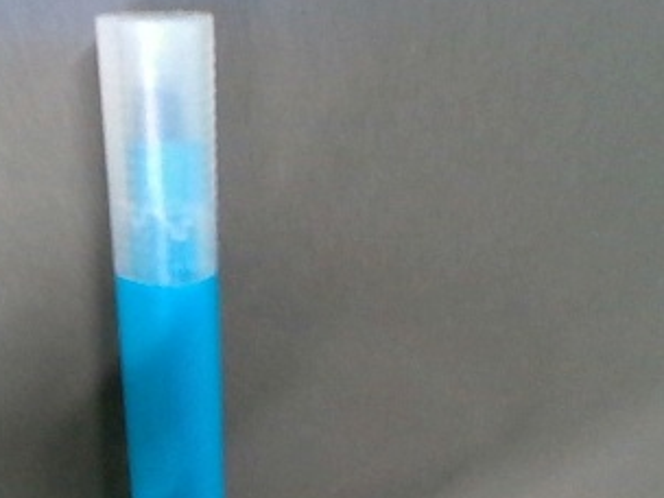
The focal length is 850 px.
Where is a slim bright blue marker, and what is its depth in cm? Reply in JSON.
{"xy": [153, 55], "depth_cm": 10.6}
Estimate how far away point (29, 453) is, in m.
0.14
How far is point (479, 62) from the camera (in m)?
0.14
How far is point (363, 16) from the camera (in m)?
0.13
